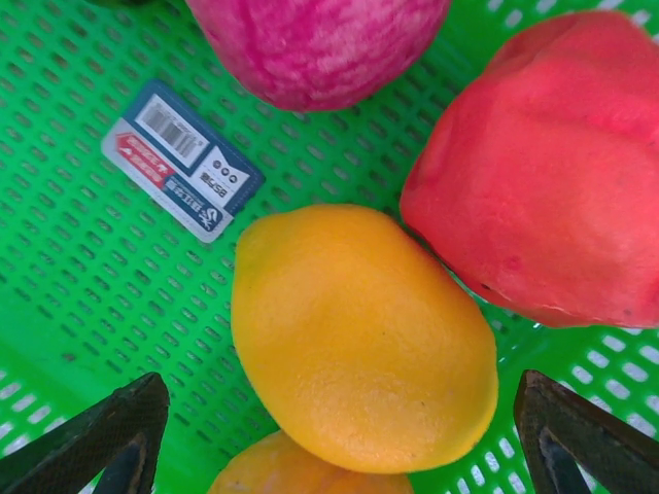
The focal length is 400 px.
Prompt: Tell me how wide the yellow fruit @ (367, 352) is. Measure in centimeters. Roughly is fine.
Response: 7 centimeters or so.

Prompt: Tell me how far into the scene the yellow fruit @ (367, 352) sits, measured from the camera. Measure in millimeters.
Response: About 94 millimeters.

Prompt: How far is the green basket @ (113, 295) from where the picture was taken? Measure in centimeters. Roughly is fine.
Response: 16 centimeters, roughly.

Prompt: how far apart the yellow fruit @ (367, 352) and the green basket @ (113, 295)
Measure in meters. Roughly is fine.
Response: About 0.12 meters.

